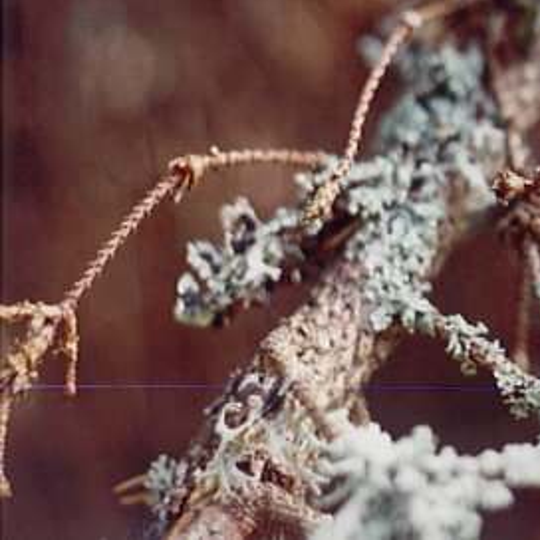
**Question:** I'm about to grab the grey lichen seen at column 237, row 265. How wide is it?
**Answer:** 11 mm.

**Question:** How far is the grey lichen seen at column 237, row 265 located from the knot on branch seen at column 529, row 205?
A: 39 mm B: 81 mm
**Answer:** A: 39 mm

**Question:** How far back from the lens is the knot on branch seen at column 529, row 205?
A: 32 mm B: 296 mm C: 142 mm D: 68 mm
**Answer:** B: 296 mm

**Question:** Sanity check: how long is the grey lichen seen at column 237, row 265 really?
A: 21 mm B: 45 mm
**Answer:** A: 21 mm

